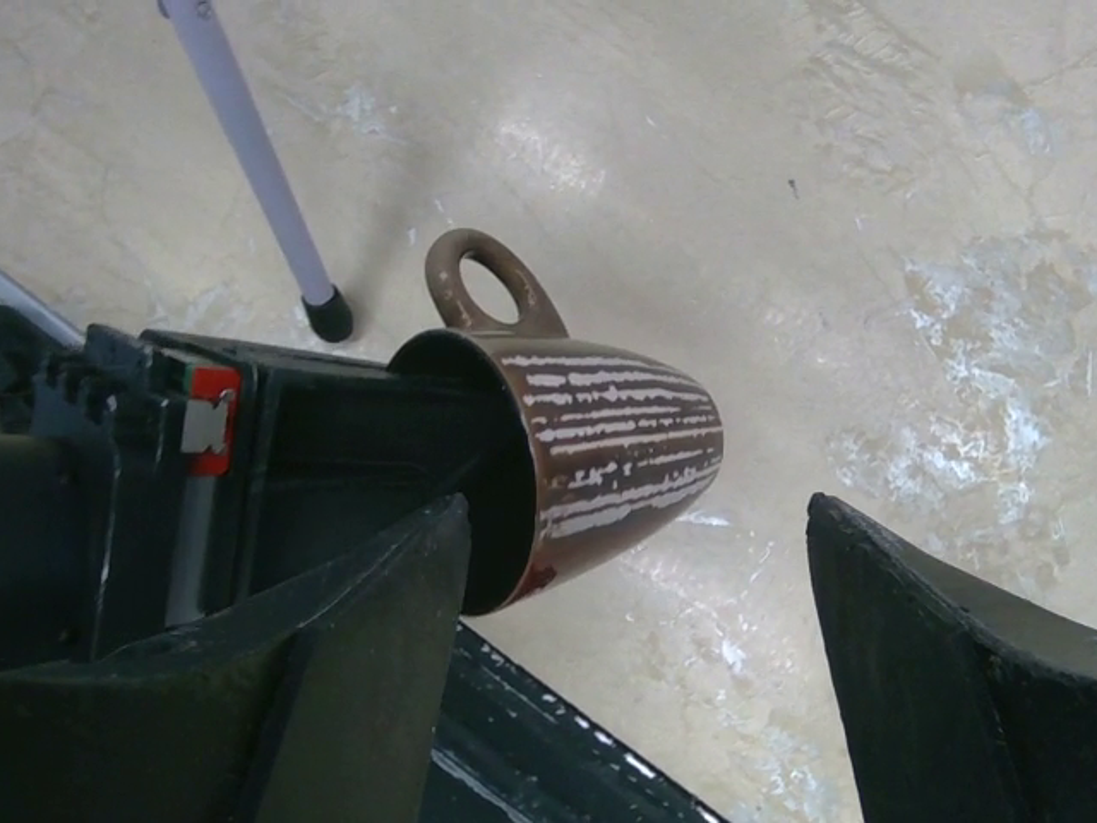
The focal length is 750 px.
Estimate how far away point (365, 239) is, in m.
0.357
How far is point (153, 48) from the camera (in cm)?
35.6
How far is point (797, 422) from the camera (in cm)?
34.8
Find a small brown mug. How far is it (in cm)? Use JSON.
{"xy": [609, 463], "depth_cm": 18.3}
